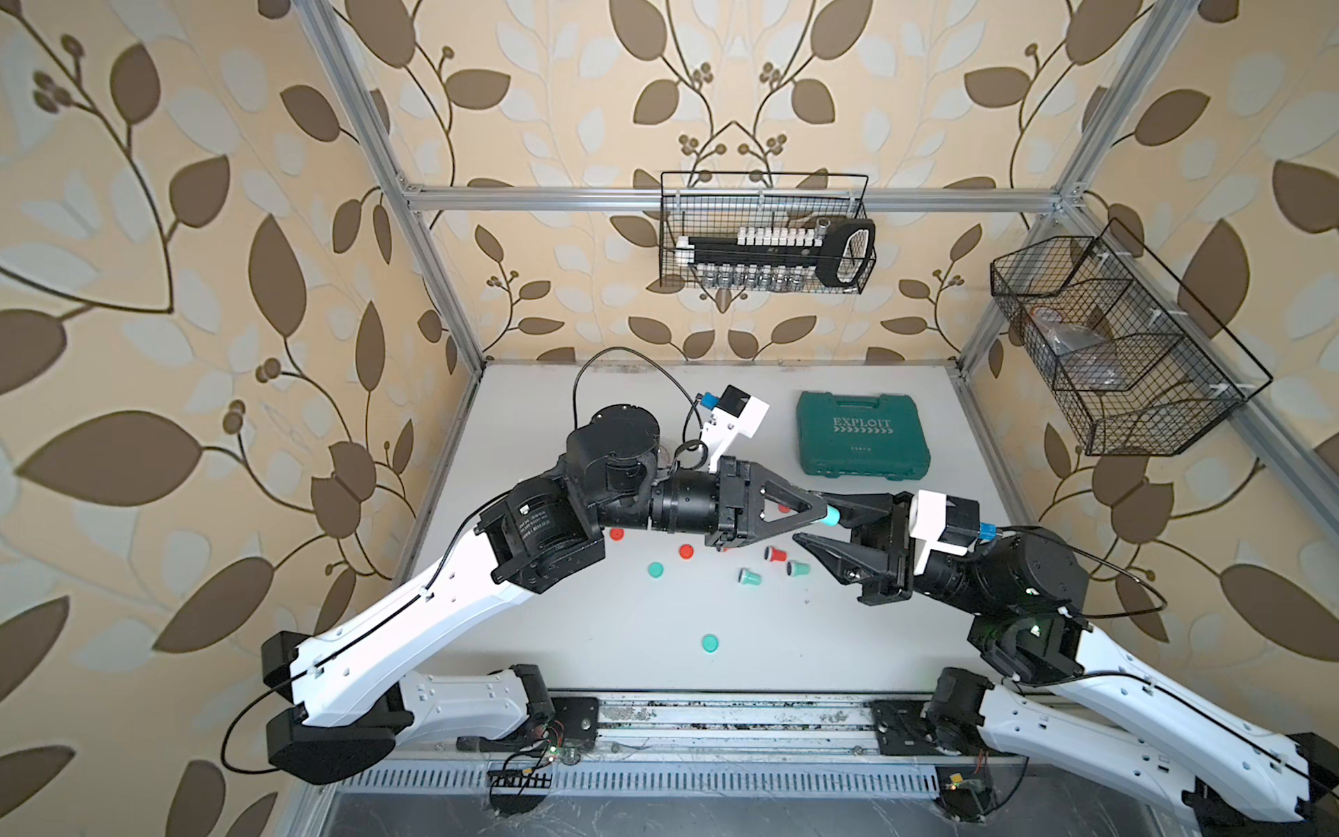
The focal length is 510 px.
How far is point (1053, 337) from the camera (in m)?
0.739
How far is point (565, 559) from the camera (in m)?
0.403
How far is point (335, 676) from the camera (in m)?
0.386
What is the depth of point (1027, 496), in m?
1.059
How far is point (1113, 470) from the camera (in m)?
0.885
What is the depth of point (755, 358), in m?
1.262
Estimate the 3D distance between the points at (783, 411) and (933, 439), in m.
0.319
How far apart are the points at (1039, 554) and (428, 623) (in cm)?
49.1
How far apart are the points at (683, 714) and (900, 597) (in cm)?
48.0
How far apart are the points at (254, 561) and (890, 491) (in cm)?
101.4
